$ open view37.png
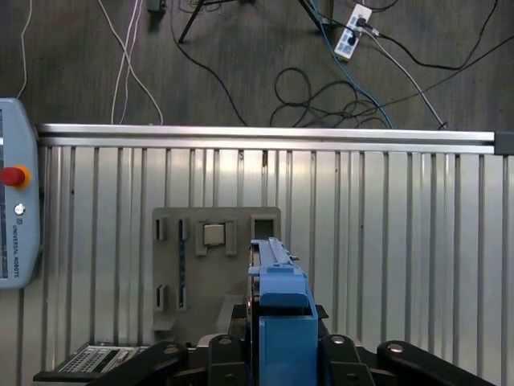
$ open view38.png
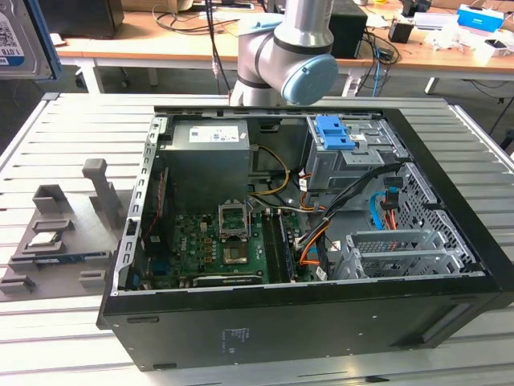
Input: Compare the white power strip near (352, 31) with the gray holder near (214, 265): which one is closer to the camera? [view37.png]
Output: the gray holder
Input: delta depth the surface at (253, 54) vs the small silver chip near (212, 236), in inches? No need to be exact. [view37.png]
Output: 34 in
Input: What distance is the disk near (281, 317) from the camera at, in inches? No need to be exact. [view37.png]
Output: 5 in
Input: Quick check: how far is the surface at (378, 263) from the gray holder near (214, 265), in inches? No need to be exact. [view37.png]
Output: 11 in
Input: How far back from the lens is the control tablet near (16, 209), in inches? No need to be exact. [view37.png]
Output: 19 in
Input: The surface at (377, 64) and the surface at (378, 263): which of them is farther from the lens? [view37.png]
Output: the surface at (377, 64)
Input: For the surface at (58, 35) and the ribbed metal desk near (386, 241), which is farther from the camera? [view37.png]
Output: the surface at (58, 35)
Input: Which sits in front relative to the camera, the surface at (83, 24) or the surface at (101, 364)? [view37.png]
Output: the surface at (101, 364)
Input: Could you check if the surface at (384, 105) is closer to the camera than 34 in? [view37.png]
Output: no
